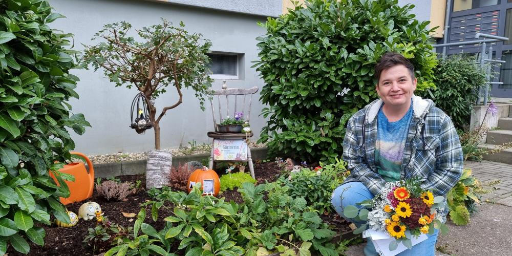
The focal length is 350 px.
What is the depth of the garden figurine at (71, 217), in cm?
273.0
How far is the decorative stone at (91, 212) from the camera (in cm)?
286.3
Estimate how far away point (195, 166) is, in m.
4.189
